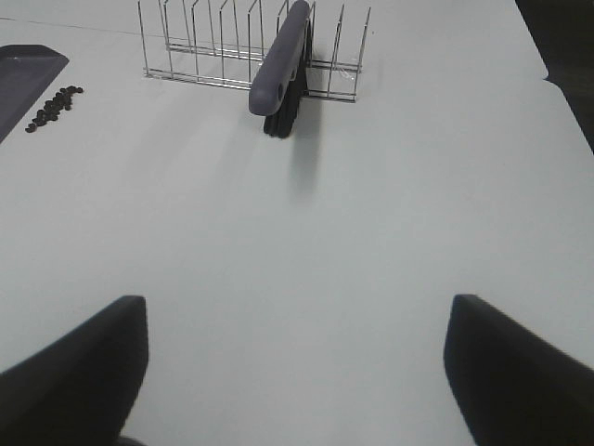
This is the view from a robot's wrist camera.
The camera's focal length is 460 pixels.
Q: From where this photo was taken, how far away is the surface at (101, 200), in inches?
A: Roughly 19.4 in.
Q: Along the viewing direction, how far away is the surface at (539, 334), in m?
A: Roughly 0.410 m.
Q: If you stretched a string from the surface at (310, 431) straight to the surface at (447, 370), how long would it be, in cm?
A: Roughly 25.9 cm.
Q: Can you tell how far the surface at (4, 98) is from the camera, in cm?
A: Roughly 60.4 cm.
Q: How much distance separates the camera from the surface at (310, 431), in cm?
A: Roughly 34.6 cm.
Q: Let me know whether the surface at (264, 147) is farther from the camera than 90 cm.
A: No.
